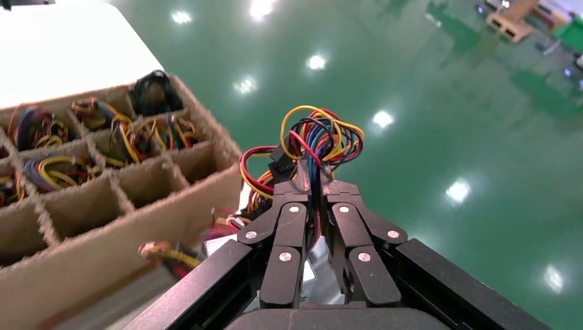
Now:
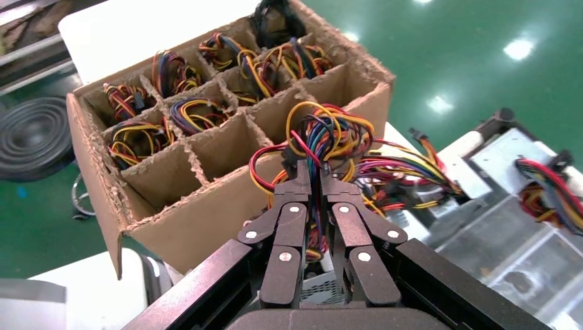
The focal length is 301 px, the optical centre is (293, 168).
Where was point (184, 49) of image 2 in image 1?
[54, 104]
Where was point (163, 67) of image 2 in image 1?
[25, 118]
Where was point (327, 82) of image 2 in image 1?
[193, 156]
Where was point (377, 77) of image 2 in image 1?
[234, 158]
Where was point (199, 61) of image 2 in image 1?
[70, 119]
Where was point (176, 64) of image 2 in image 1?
[41, 118]
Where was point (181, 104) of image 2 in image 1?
[40, 159]
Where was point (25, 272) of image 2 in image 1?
out of view
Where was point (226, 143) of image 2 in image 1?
[86, 202]
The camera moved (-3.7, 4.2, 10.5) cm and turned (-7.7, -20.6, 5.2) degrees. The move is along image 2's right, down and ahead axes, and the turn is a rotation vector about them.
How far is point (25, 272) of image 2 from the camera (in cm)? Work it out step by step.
In image 1: out of view, so can't triangulate
Depth by eye: about 129.7 cm
